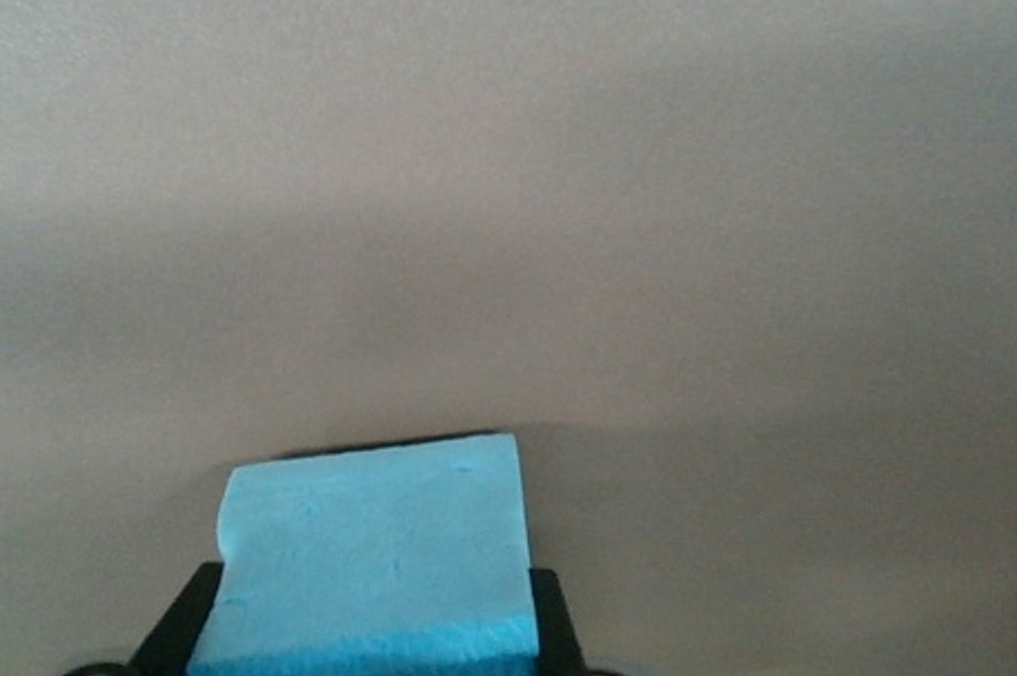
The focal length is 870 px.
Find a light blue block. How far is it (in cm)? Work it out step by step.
Location: (361, 668)
Endpoints: (200, 637), (534, 633)
Span in pixels = √((534 − 200)² + (637 − 633)²) = 334 px
Actual span ≈ 4.8 cm
Depth = focal length × actual span ÷ span in pixels = 870 × 4.8 ÷ 334 = 12.5 cm
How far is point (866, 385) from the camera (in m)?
0.17
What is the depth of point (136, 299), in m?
0.17
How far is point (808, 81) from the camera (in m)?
0.15
